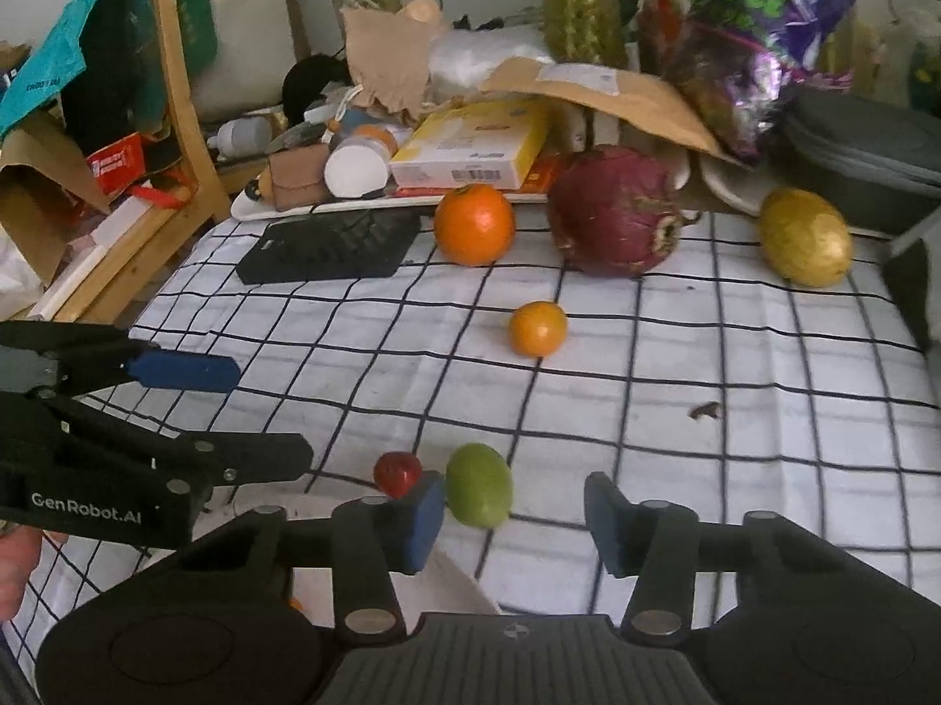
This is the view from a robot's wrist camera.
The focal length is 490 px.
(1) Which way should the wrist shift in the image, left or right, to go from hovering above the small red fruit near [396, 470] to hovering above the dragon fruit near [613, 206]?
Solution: Right
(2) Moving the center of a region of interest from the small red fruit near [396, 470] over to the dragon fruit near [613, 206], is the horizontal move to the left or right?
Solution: Right
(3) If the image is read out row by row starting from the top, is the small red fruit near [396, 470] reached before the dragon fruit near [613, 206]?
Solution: No
